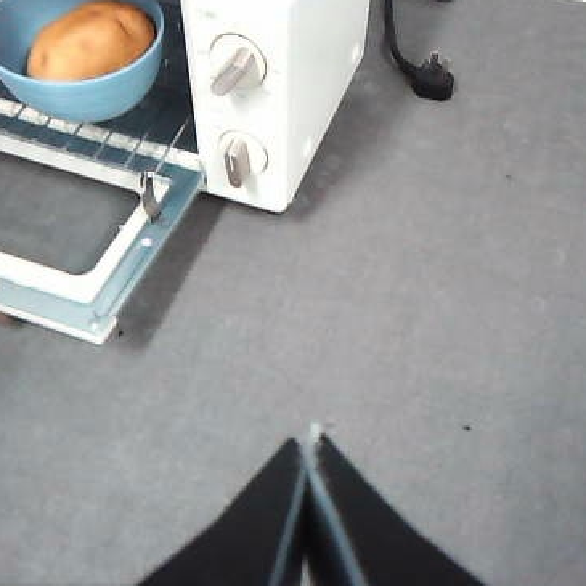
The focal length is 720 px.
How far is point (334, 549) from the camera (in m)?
0.10
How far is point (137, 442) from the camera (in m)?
0.47
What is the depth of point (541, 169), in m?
0.62
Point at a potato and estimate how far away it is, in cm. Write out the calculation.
Pixel: (90, 39)
Edge pixels: (28, 61), (150, 20)
Apparent size = √((150 - 28)² + (61 - 20)²) = 129 px
Real size ≈ 8.5 cm
Distance = focal length × real size / apparent size = 720 × 8.5 / 129 = 47.4 cm
